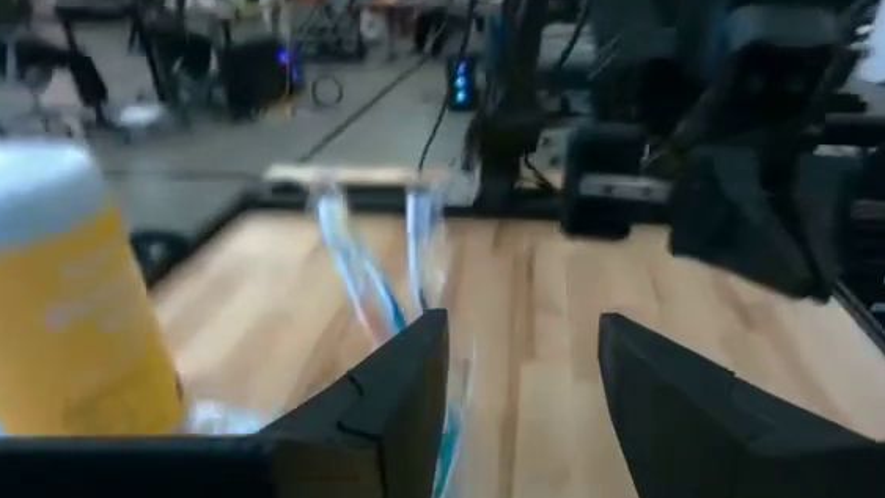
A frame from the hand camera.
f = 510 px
How much do the fingers need to go left or right to get in line with the yellow jar @ <73, 373>?
Answer:
0.249 metres to the left
Along the approach direction, how far is the yellow jar @ <73, 373> past the fingertips?
Answer:
around 0.155 metres
Where is the yellow jar @ <73, 373> vertically relative to where my hand is pointing, in the wrist camera image?
Answer:
0.118 metres down
